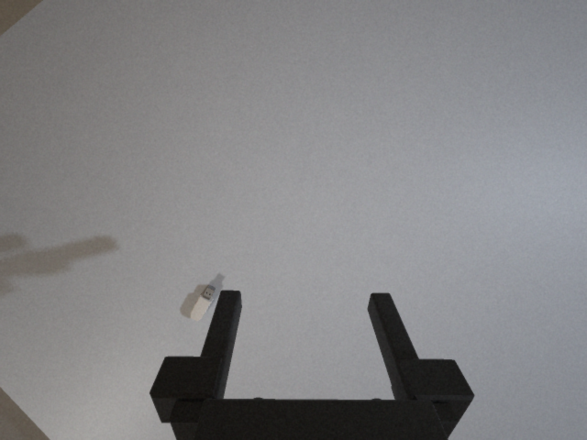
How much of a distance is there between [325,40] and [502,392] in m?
0.422

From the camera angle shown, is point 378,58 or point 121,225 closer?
point 378,58

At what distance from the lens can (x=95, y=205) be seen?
275 mm

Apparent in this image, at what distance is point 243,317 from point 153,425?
17.4 cm

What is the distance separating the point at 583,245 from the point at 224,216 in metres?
0.373

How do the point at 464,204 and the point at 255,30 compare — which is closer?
the point at 255,30

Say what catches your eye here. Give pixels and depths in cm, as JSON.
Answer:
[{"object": "plug", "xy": [203, 303], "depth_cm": 28.0}]

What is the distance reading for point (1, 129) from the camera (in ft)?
0.865

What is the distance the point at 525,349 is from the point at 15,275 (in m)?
0.558

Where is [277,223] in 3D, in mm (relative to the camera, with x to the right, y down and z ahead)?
(-16, 3, 278)

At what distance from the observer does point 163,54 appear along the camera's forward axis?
25.2 cm

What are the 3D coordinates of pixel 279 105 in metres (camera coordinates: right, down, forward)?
(-0.014, -0.109, 0.259)

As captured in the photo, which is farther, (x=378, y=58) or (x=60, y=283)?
(x=60, y=283)

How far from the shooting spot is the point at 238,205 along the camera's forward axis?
275 mm

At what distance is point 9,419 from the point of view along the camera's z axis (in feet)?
3.525

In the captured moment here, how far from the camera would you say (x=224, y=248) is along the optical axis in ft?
0.926

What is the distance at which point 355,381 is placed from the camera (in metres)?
0.307

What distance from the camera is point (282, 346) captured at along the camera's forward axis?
30.0 cm
